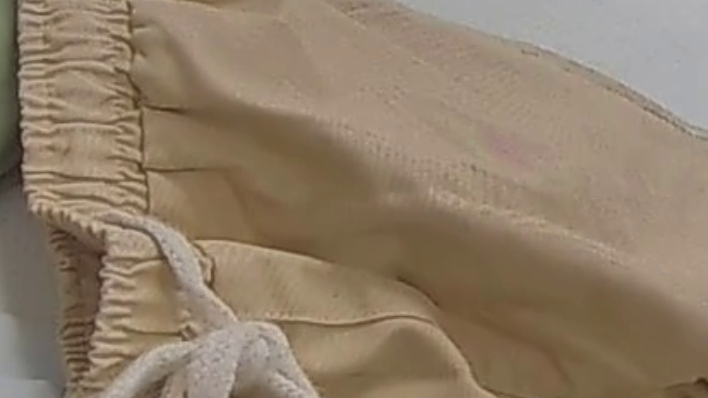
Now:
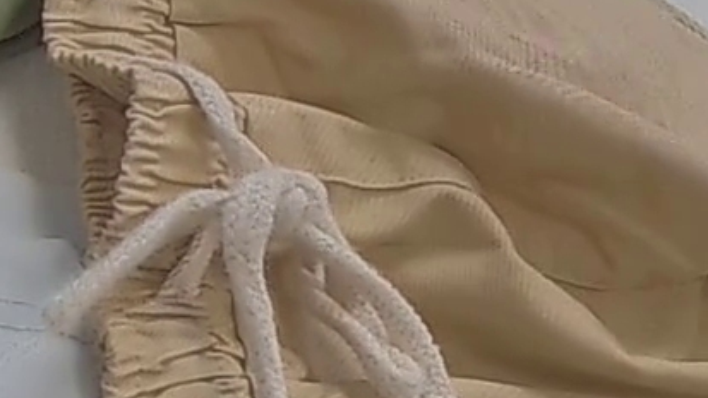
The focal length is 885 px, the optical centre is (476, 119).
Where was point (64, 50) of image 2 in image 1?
[42, 203]
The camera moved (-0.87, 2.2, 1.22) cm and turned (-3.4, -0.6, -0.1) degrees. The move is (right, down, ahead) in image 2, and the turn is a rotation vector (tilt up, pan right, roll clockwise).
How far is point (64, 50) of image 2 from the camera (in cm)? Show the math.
In image 1: (42, 203)
Lens distortion: too large to triangulate
Depth by eye ≈ 17.8 cm
